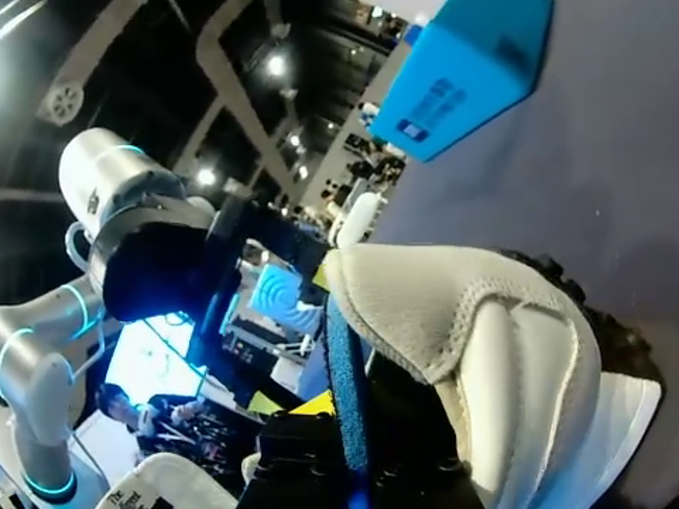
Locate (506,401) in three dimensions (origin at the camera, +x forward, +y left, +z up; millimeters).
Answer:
(57, -40, -35)

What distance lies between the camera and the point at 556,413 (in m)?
0.05

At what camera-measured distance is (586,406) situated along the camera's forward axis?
0.05 metres

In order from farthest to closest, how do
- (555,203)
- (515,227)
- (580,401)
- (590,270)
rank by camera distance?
(515,227) > (555,203) > (590,270) > (580,401)

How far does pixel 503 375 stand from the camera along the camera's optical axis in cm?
6.0

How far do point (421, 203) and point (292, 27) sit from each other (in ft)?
24.64

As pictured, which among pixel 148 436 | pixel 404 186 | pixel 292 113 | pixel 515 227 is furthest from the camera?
pixel 292 113

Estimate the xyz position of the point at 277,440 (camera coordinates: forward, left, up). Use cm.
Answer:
(7.1, 1.9, -5.2)

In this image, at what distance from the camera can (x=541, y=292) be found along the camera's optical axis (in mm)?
69

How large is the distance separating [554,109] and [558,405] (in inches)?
10.68

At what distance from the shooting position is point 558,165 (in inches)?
6.83

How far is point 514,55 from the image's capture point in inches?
9.66

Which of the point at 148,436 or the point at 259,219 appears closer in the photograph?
the point at 259,219

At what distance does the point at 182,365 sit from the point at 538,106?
2007mm

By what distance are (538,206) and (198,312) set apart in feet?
0.85

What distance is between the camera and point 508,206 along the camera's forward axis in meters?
0.22

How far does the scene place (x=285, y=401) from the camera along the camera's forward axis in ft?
0.60

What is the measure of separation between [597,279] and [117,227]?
0.25 metres

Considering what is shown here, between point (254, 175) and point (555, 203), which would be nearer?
point (555, 203)

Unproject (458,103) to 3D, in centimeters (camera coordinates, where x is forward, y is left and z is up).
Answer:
(35.4, -16.0, 21.5)

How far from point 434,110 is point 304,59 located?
7.35 metres

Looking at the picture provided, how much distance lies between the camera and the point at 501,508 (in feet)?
0.16

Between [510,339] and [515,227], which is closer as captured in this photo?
[510,339]
